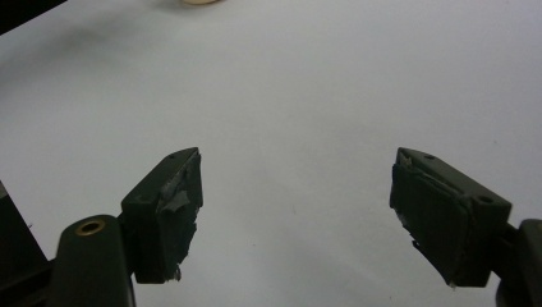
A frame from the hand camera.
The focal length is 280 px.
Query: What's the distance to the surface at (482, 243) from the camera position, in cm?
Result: 6.6 cm.
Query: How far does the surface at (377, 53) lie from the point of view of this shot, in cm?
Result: 25.5 cm.
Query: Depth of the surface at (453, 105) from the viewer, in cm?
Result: 20.7 cm.
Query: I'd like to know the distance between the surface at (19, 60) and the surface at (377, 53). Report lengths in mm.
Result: 451 mm.
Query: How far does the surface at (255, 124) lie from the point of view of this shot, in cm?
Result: 23.2 cm.
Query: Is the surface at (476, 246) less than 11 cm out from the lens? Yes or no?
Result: Yes.
